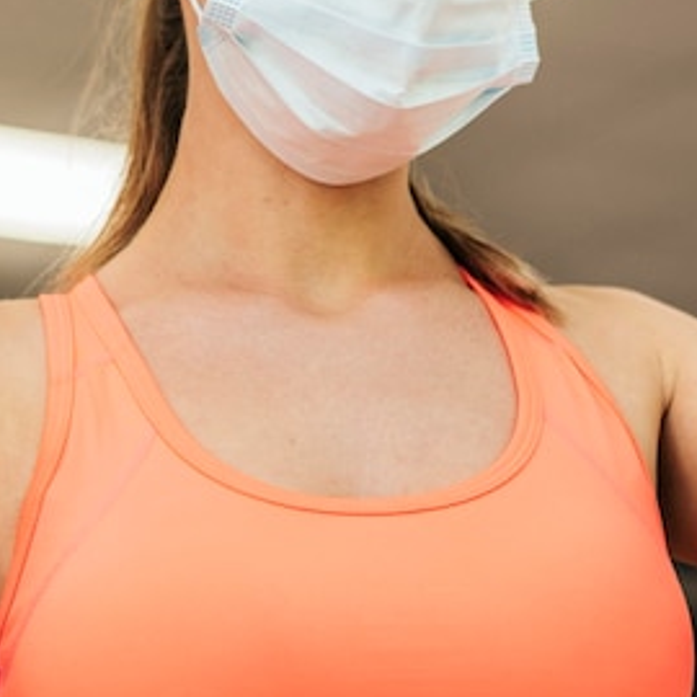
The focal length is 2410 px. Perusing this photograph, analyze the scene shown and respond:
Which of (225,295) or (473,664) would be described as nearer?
(473,664)

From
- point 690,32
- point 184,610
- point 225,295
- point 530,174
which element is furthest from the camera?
point 530,174

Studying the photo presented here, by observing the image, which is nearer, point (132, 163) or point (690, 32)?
point (132, 163)

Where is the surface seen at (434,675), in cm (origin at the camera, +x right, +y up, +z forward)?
(4, -14, 105)

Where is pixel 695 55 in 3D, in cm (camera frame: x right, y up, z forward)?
(76, 64, 527)

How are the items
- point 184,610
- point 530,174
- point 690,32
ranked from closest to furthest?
1. point 184,610
2. point 690,32
3. point 530,174

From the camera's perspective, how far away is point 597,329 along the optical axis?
4.19 ft

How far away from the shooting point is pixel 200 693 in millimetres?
1026

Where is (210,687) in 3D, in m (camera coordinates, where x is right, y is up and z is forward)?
(-0.06, -0.14, 1.03)

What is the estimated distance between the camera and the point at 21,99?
5606 millimetres

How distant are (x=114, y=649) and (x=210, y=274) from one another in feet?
0.95

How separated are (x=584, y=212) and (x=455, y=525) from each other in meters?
5.55

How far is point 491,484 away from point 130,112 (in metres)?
0.44

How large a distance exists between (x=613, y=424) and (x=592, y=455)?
0.12 feet

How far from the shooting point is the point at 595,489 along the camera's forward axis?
3.73 feet

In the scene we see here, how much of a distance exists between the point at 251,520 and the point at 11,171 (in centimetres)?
524

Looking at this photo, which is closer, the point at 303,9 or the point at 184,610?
the point at 184,610

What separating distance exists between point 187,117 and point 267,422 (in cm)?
27

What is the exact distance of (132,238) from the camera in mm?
1334

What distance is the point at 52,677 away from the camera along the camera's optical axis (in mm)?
1047

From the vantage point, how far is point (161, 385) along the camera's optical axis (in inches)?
45.7

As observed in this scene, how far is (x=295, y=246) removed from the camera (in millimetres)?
1290

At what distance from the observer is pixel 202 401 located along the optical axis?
116 cm
